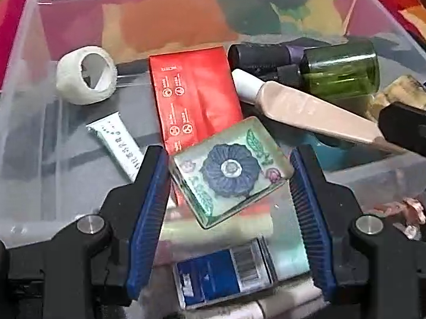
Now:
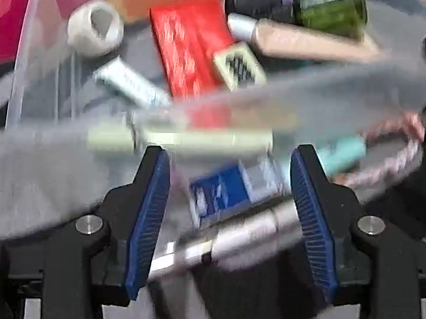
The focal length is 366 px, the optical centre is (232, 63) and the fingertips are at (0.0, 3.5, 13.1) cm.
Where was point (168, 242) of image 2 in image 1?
out of view
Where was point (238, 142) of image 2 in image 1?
[230, 230]
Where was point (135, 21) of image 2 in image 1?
[132, 62]
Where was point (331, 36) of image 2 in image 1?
[339, 106]
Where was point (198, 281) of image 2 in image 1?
out of view
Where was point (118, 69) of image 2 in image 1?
[108, 124]
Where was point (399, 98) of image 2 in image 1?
[404, 180]
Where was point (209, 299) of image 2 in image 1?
out of view
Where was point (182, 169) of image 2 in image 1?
[172, 251]
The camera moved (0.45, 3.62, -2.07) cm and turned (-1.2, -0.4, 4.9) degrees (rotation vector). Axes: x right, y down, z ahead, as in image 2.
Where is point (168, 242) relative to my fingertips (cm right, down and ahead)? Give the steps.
Match in image 1: out of view, so can't triangulate
Depth by eye ≈ 17.0 cm
Right of the camera ≈ -3.3 cm
Down from the camera ≈ 9.2 cm
Offset = (right, down, depth) − fingertips = (-3.3, 9.2, 17.0) − (0.0, 3.5, 13.1) = (-3.3, 5.7, 3.9) cm
Would closing now pinch that exact spot? no
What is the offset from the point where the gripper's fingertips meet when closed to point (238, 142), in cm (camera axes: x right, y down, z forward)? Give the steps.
Match in image 1: (230, 230)
Lens distortion: too large to triangulate
Depth by eye ≈ 17.9 cm
Right of the camera = (x − centre x) × depth / focal length = (238 − 232) × 17.9 / 366 = 0.3 cm
Down from the camera = (y − centre y) × depth / focal length = (142 − 63) × 17.9 / 366 = 3.9 cm
Offset = (right, down, depth) − fingertips = (0.3, 3.9, 17.9) − (0.0, 3.5, 13.1) = (0.3, 0.4, 4.8) cm
Would closing now pinch that exact spot? no
